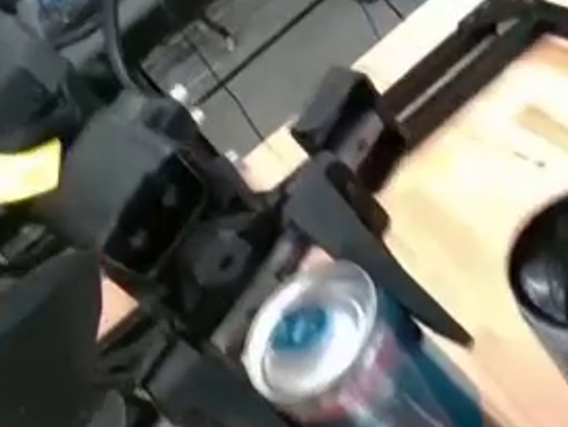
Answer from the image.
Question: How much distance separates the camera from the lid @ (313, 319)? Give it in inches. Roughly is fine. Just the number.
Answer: 9

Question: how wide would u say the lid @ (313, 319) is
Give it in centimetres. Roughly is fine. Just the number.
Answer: 5

